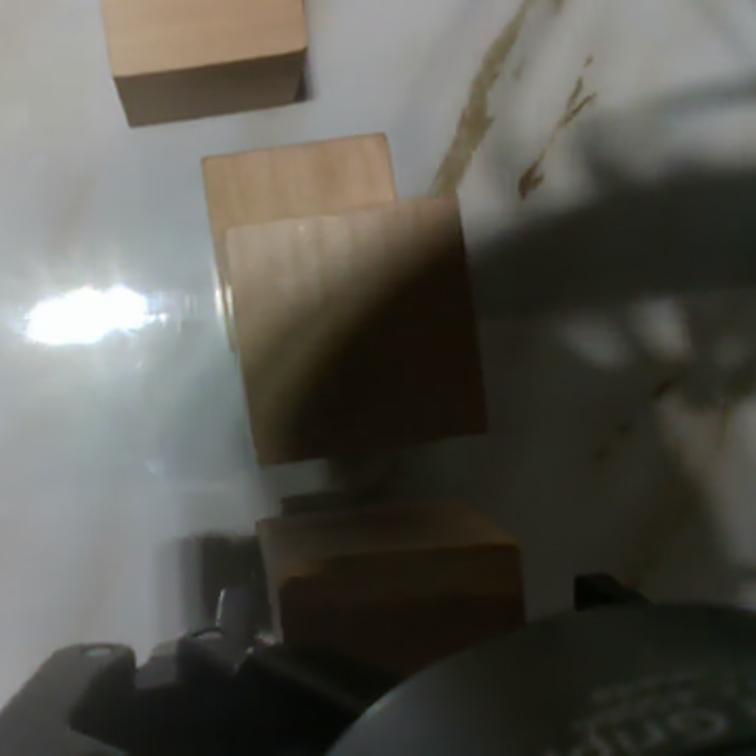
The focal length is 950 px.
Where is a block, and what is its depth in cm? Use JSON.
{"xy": [206, 53], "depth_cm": 23.8}
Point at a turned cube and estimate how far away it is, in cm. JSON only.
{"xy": [393, 576], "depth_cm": 19.1}
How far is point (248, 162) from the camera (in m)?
0.239
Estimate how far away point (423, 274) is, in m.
0.195
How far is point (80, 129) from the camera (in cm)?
28.5
